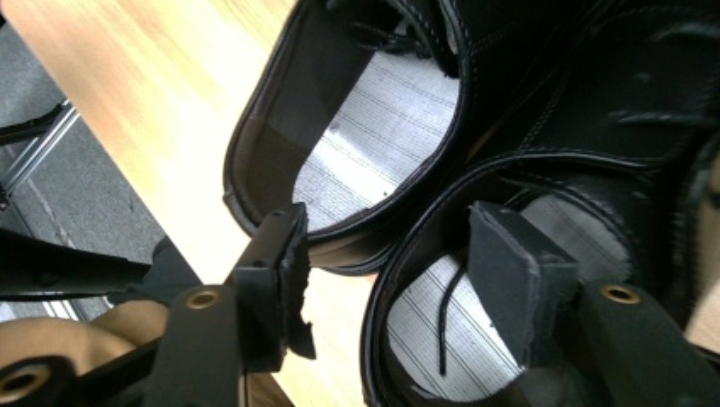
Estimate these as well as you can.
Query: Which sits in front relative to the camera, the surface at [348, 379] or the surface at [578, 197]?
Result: surface at [578, 197]
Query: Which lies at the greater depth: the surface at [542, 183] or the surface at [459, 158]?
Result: surface at [459, 158]
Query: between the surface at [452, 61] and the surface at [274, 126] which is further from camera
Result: surface at [274, 126]
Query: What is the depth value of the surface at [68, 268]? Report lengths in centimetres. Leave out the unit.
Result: 38.2
